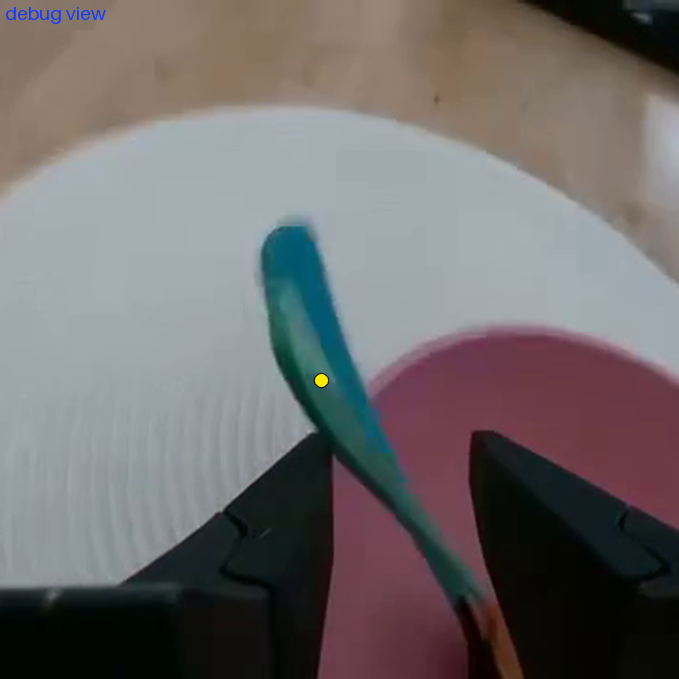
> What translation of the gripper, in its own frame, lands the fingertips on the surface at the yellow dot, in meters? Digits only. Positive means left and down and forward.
[0.013, -0.016, -0.004]
